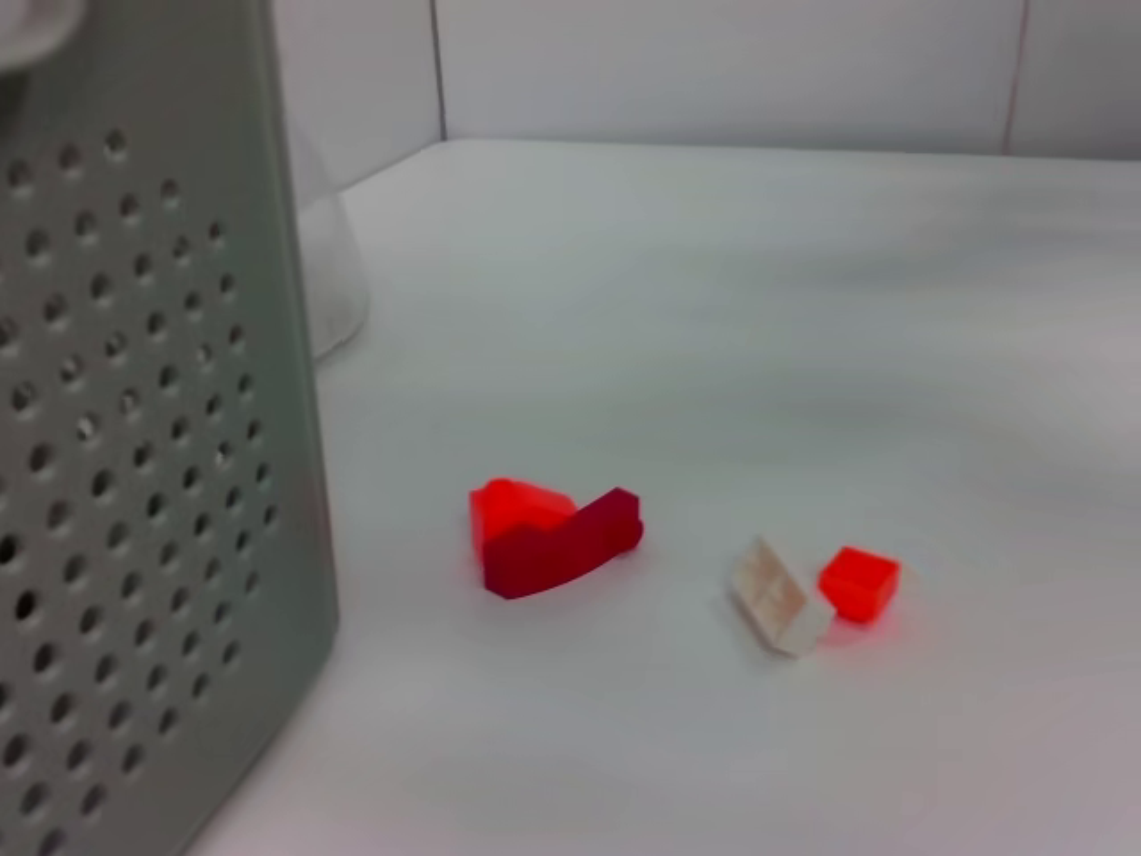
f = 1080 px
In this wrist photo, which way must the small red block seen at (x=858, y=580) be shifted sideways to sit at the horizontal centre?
left
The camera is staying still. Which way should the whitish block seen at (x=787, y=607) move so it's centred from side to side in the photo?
left
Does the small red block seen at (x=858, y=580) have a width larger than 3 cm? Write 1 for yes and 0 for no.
0
